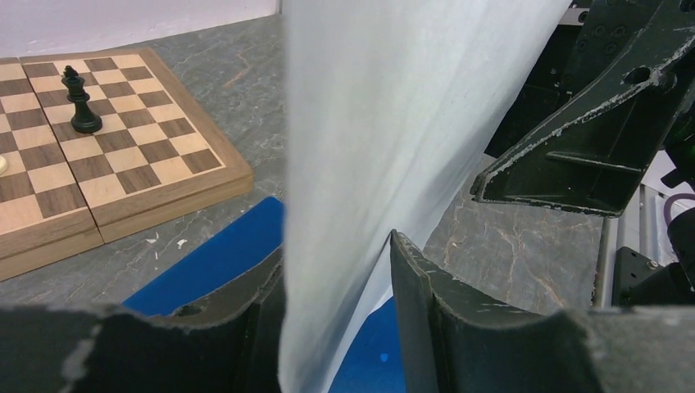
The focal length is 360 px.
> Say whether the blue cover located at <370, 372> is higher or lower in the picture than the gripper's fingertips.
lower
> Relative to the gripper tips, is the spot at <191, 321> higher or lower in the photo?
lower
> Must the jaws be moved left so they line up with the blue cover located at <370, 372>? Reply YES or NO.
NO
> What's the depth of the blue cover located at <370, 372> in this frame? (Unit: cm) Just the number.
27.6
